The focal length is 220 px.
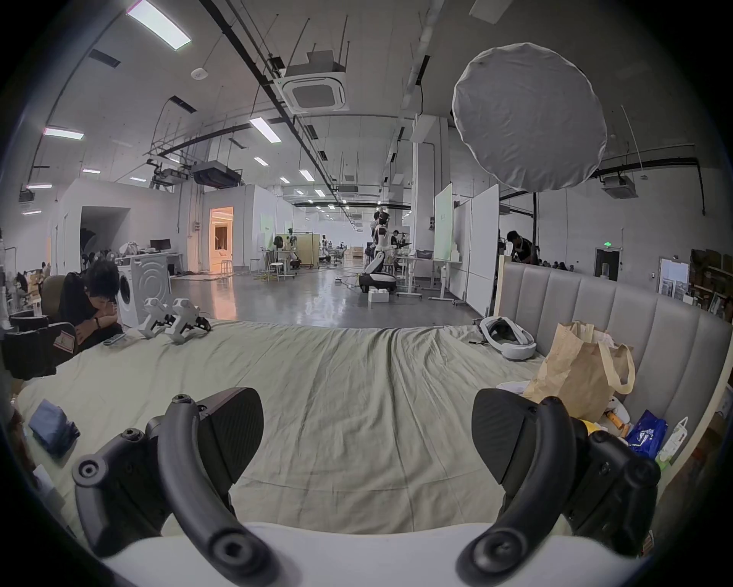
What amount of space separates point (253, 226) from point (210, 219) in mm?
1701

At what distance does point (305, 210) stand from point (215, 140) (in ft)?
13.125

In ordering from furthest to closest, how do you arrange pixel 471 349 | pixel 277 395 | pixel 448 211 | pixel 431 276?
pixel 431 276, pixel 448 211, pixel 471 349, pixel 277 395

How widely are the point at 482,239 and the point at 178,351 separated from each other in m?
3.284

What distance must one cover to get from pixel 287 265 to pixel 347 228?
7.671 feet

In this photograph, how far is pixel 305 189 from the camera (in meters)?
6.866

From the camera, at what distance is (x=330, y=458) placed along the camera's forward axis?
0.324 m

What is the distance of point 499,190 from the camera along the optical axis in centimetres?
210.6

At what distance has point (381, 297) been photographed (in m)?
3.471

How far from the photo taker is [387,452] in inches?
13.53

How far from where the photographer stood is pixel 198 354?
24.12 inches

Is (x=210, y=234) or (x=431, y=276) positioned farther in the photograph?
(x=210, y=234)

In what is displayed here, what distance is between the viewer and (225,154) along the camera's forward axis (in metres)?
4.914

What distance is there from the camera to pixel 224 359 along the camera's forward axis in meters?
0.616

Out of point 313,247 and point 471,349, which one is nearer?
point 471,349

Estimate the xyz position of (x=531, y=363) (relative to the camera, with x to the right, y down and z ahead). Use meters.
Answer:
(0.609, 0.254, 0.623)

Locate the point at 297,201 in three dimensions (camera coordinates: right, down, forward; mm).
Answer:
(-2337, -3157, 6766)

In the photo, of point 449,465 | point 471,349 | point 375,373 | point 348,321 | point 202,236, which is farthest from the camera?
point 202,236

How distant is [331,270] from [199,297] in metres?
3.863

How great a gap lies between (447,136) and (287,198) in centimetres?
563.1

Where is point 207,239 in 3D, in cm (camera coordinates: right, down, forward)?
(-526.4, -182.1, 579.4)

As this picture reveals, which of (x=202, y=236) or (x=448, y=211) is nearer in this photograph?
(x=448, y=211)

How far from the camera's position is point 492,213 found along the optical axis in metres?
2.326
